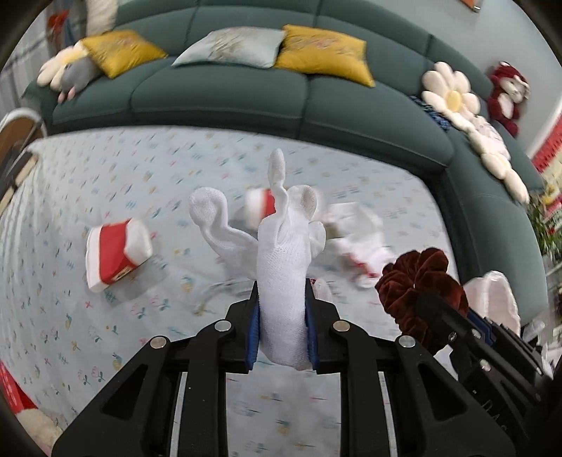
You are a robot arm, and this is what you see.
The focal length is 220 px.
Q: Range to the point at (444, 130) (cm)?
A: Looking through the camera, the point at (444, 130) is about 76.2 centimeters away.
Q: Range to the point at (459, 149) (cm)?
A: Looking through the camera, the point at (459, 149) is about 69.3 centimeters away.
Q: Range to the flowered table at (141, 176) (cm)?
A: Looking through the camera, the flowered table at (141, 176) is about 28.8 centimeters away.
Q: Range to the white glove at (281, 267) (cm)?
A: Looking through the camera, the white glove at (281, 267) is about 9.4 centimeters away.
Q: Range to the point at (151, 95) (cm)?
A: Looking through the camera, the point at (151, 95) is about 59.7 centimeters away.
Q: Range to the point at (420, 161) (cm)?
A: Looking through the camera, the point at (420, 161) is about 75.1 centimeters away.
